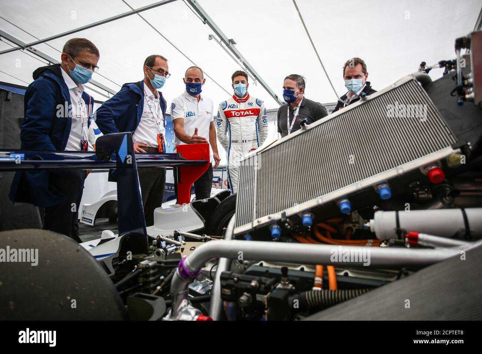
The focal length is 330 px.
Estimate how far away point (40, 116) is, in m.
1.838
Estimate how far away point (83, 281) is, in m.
0.821
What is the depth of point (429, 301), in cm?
71.2
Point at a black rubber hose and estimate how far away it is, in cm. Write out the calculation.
Pixel: (326, 297)
Endpoints: (291, 302), (370, 289)
Size in pixels = √((370 − 291)² + (302 − 289)²) = 80 px
Physical size ≈ 20.4 cm
Distance = focal length × physical size ÷ size in pixels = 330 × 20.4 ÷ 80 = 84.1 cm
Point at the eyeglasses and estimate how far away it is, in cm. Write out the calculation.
Pixel: (86, 65)
Endpoints: (69, 56), (98, 70)
Size in pixels = √((98 − 69)² + (70 − 56)²) = 32 px
Physical size ≈ 21.0 cm
Distance = focal length × physical size ÷ size in pixels = 330 × 21.0 ÷ 32 = 216.6 cm
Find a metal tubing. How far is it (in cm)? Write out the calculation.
Pixel: (217, 278)
Endpoints: (213, 319), (233, 214)
Size in pixels = √((233 − 213)² + (319 − 214)²) = 107 px
Physical size ≈ 31.5 cm
Distance = focal length × physical size ÷ size in pixels = 330 × 31.5 ÷ 107 = 97.1 cm
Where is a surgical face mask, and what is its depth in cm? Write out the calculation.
Pixel: (80, 73)
Endpoints: (67, 65), (89, 80)
Size in pixels = √((89 − 67)² + (80 − 65)²) = 27 px
Physical size ≈ 17.3 cm
Distance = focal length × physical size ÷ size in pixels = 330 × 17.3 ÷ 27 = 211.4 cm
